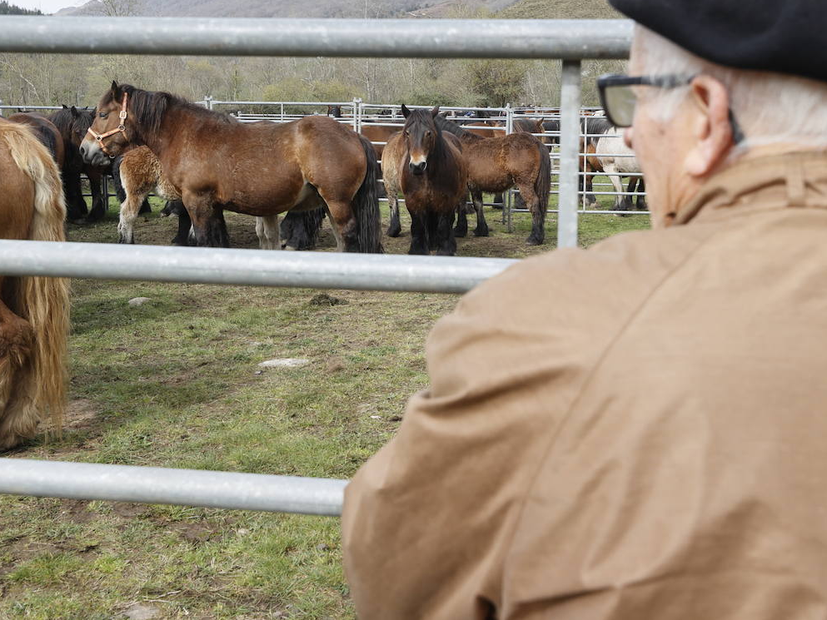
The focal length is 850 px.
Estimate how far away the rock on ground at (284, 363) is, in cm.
630.5
